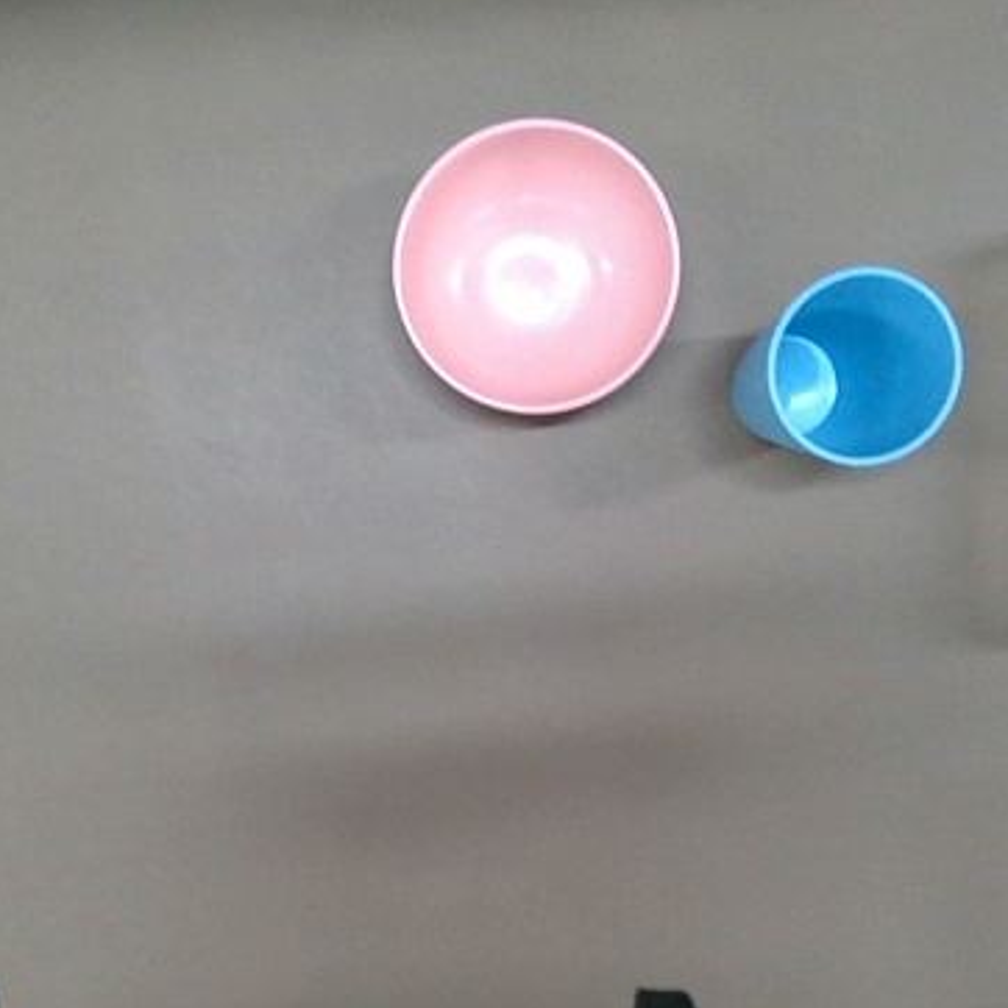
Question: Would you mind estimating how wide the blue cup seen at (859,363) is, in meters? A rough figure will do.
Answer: 0.09

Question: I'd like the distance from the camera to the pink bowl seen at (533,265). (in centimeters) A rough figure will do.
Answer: 55

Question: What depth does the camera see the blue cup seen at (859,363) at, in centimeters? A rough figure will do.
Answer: 53

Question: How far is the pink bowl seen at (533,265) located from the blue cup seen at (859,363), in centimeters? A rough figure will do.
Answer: 17

